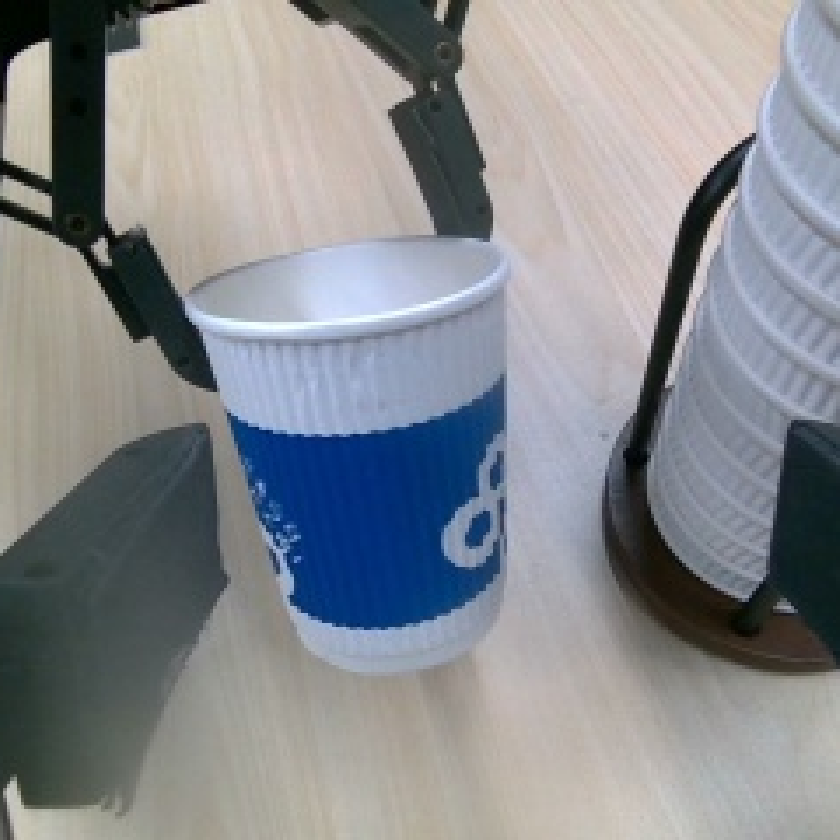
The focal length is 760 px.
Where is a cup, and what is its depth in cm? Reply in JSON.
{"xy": [355, 330], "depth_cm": 13.8}
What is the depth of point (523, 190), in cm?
36.0
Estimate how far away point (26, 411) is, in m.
0.312
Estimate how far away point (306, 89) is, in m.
0.423
